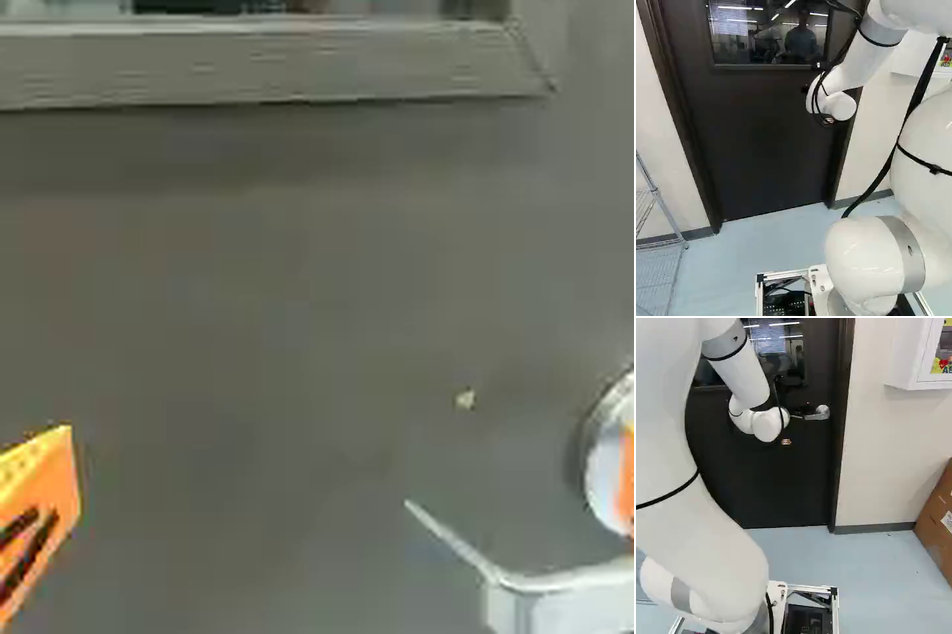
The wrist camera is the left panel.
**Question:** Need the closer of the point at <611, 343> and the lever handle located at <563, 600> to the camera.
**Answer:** The nearer one is the lever handle located at <563, 600>.

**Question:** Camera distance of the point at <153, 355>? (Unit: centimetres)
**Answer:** It's about 22.5 cm away.

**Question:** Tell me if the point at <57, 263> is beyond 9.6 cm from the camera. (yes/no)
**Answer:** yes

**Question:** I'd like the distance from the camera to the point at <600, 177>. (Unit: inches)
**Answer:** Looks like 8.9 in.

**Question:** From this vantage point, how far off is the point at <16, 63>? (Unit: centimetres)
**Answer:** Its depth is about 17.7 cm.

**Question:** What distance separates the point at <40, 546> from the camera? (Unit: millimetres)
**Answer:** I'd estimate 175 mm.

